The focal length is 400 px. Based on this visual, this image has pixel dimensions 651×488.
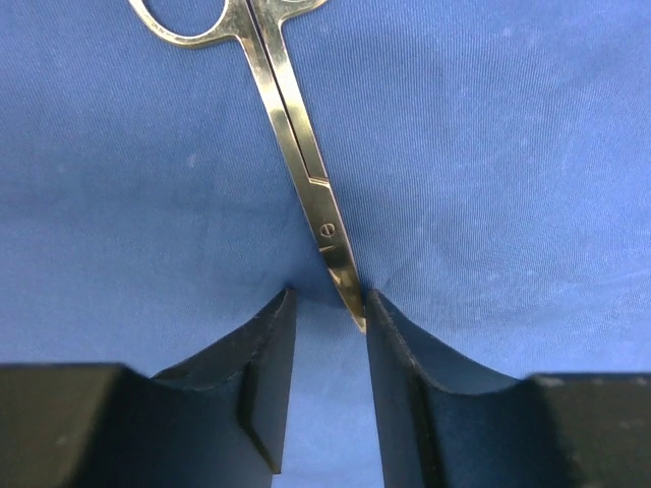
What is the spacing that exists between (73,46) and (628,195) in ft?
0.58

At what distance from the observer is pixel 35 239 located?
0.12 metres

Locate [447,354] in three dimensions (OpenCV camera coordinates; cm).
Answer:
(2.4, 2.2, 8.5)

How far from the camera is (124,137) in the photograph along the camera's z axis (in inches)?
4.36

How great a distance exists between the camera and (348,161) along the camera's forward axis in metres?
0.12

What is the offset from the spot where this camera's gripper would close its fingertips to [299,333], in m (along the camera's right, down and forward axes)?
(-0.012, 0.014, 0.005)

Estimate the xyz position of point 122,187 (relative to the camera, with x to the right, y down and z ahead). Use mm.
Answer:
(-62, -19, 118)

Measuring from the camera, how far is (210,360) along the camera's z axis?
0.08 m

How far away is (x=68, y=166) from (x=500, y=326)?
164 millimetres

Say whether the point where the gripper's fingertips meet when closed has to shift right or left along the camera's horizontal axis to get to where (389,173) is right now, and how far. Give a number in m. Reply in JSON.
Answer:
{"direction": "right", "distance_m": 0.019}

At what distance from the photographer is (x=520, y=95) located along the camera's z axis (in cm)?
11.8

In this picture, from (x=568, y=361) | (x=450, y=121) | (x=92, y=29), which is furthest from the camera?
(x=568, y=361)

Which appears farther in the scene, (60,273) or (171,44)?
(60,273)

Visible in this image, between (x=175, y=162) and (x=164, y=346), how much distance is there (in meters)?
0.07

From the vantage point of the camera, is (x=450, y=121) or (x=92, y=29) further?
(x=450, y=121)

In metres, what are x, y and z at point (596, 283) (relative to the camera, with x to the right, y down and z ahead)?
(0.106, 0.013, 0.160)

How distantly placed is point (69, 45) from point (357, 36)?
7.2 cm

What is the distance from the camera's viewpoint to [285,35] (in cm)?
10.3

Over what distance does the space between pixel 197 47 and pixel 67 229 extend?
0.07 m

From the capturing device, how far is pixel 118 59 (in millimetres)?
101

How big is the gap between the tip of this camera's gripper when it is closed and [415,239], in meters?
0.04

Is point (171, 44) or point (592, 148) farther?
point (592, 148)

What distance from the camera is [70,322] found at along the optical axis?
0.456 ft

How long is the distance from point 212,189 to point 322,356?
8.0 centimetres

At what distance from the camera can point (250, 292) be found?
0.465 feet

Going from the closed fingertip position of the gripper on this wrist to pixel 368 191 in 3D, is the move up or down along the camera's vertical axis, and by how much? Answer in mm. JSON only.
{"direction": "up", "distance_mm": 37}

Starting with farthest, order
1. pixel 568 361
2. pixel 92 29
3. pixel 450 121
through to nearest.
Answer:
pixel 568 361, pixel 450 121, pixel 92 29
